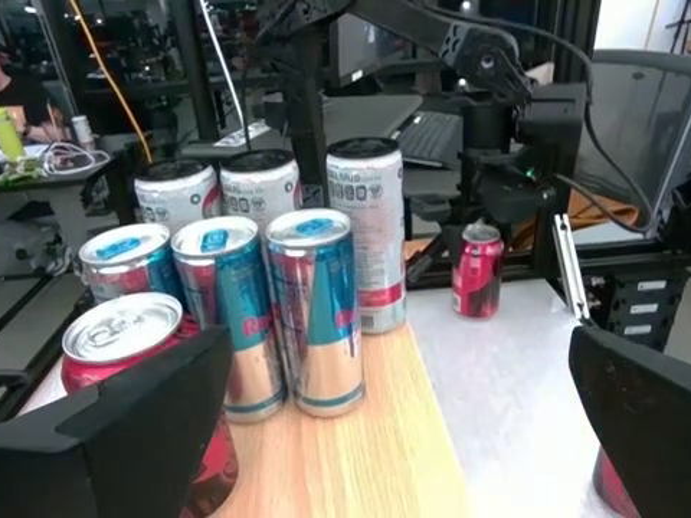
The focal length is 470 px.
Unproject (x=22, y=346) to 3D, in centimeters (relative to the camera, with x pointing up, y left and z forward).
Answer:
(-39.8, 147.5, 213.2)

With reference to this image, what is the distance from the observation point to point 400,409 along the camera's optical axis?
320 millimetres

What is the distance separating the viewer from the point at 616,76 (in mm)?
1228

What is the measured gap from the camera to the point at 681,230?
724mm

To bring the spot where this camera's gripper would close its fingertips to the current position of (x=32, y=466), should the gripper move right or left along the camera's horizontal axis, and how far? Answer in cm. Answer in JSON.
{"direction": "left", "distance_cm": 4.7}

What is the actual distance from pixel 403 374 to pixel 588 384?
26.1cm

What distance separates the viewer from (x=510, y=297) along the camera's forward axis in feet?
2.26

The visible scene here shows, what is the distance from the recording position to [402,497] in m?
0.26

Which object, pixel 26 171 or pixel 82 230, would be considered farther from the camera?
pixel 82 230

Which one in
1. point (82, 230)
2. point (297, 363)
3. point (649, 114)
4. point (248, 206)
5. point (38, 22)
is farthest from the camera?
point (38, 22)

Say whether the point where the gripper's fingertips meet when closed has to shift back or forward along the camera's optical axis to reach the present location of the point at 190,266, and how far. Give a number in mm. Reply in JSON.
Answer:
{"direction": "forward", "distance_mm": 155}

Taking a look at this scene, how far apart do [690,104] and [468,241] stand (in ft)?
2.66

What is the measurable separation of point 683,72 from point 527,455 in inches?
40.80

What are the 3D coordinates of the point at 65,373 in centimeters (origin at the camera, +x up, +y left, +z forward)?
(-5.2, 12.7, 21.1)

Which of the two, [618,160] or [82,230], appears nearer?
[618,160]

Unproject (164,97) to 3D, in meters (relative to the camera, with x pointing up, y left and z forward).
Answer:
(1.116, 1.244, 3.233)

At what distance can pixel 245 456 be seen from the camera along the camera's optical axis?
294 mm

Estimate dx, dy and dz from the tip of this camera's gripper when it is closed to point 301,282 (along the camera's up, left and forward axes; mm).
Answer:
(6, 37, 161)

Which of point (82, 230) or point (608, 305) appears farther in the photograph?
point (82, 230)

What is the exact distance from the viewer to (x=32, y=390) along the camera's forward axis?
583 mm

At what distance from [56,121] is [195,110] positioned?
1488 mm

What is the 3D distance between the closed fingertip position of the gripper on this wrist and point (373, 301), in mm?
269

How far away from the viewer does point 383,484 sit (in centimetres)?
27.0

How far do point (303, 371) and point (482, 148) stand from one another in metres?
0.36

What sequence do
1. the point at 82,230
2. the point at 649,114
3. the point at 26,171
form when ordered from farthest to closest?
the point at 82,230 → the point at 26,171 → the point at 649,114

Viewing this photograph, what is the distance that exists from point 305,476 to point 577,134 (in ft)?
1.45

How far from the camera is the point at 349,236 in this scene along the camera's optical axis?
0.27m
